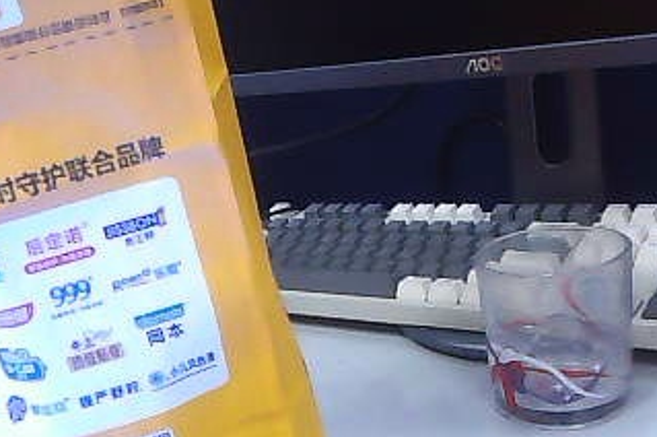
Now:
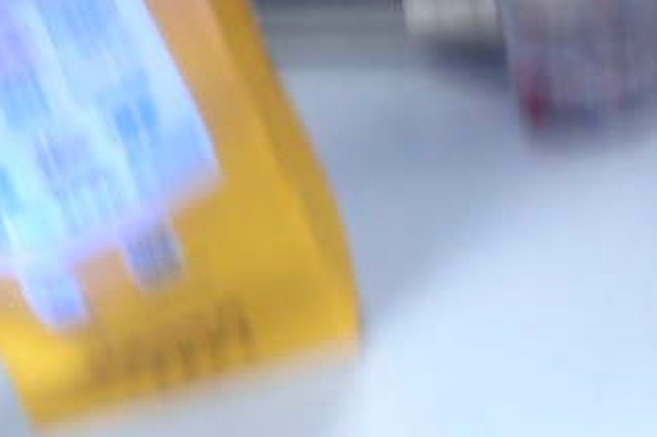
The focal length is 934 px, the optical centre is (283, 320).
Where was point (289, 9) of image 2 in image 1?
[294, 292]
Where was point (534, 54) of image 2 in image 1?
[512, 349]
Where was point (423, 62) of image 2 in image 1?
[410, 352]
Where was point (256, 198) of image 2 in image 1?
[258, 426]
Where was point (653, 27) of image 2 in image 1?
[617, 341]
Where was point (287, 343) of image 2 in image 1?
out of view
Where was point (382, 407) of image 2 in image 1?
out of view
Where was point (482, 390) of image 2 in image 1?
out of view
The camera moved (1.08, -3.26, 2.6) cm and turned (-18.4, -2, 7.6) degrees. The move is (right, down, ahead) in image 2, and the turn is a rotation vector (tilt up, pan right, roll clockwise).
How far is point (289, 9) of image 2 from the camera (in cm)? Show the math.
Match in image 1: (294, 292)
Lens distortion: small
Without the rotation = (294, 292) rotated by (18.4, 2, -7.6) degrees = (304, -25)
Disparity in y = -25 - 9 = -34 px
Pixels from centre = -25 - 320 = -345 px
Depth = (focal length × move down - pixels from centre × move ahead) / disparity = (934 × (-3.26) - (-345) × 2.6) / (-34) = (-3044.84 - (-897)) / (-34) = -2147.84 / (-34) = 63.2 cm
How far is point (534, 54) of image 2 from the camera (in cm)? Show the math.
Match in image 1: (512, 349)
Lens distortion: small
Without the rotation = (512, 349) rotated by (18.4, 2, -7.6) degrees = (540, 5)
Disparity in y = 5 - 54 = -49 px
Pixels from centre = 5 - 320 = -315 px
Depth = (focal length × move down - pixels from centre × move ahead) / disparity = (934 × (-3.26) - (-315) × 2.6) / (-49) = (-3044.84 - (-819)) / (-49) = -2225.84 / (-49) = 45.4 cm
